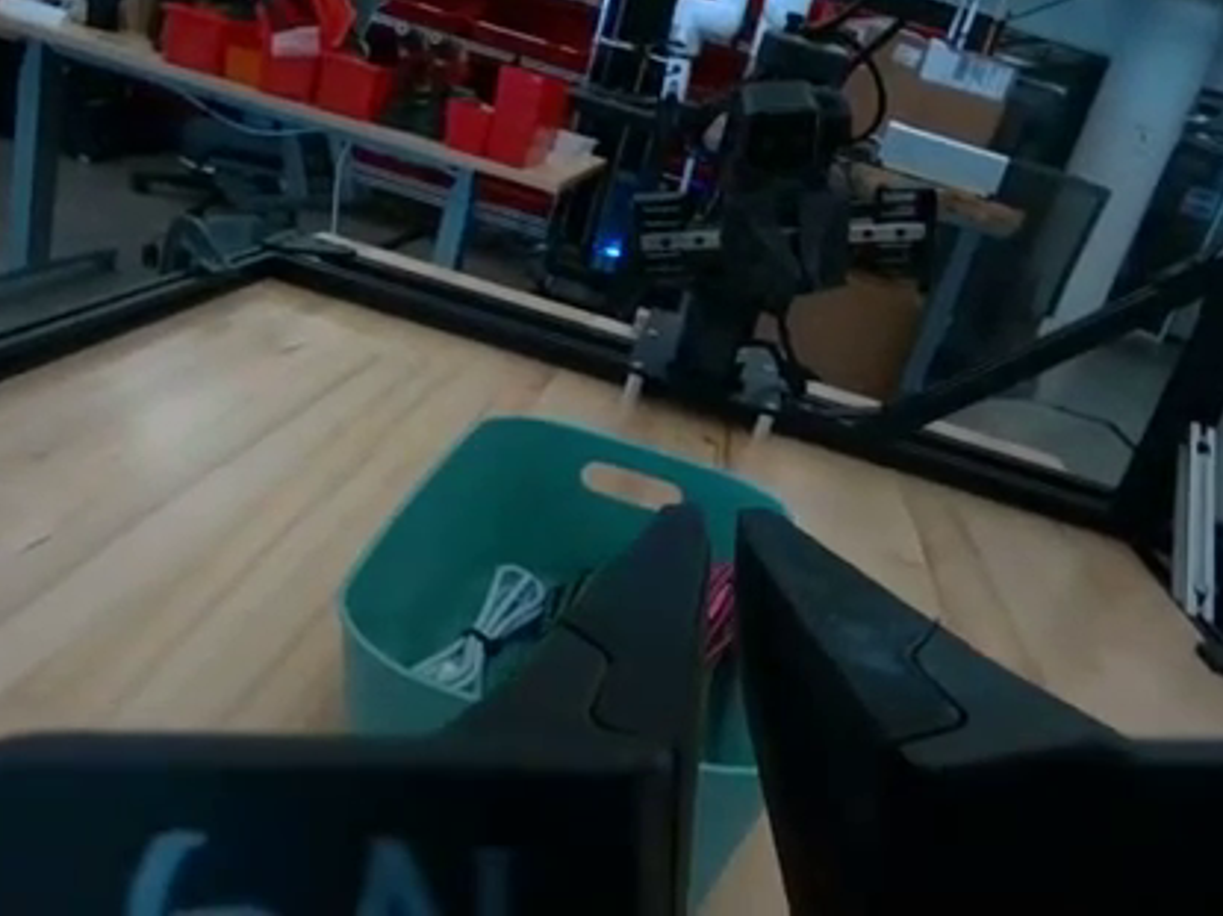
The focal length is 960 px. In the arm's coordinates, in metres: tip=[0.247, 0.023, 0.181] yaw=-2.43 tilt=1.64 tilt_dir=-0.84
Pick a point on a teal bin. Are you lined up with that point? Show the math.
Teal bin: pixel (505, 505)
Going straight down, the gripper lands: below the image
Offset right in the image ≈ -0.037 m
Offset up in the image ≈ 0.303 m
Image right, in the arm's axes = (cos(yaw), sin(yaw)) = (cos(-2.43), sin(-2.43)) = (-0.757, -0.653)
Image up, in the arm's axes = (-sin(yaw), cos(yaw)) = (0.653, -0.757)
Move = offset right × image right + offset up × image up = -0.037 × (-0.757, -0.653) + 0.303 × (0.653, -0.757) = (0.226, -0.205) m
Target = tip + move = (0.247, 0.023) + (0.226, -0.205) = (0.473, -0.182) m
Length of the move = √(0.226² + (-0.205)²) = 0.305 m
Lined up (within 0.02 m)? 0.305 ≥ 0.02, so no
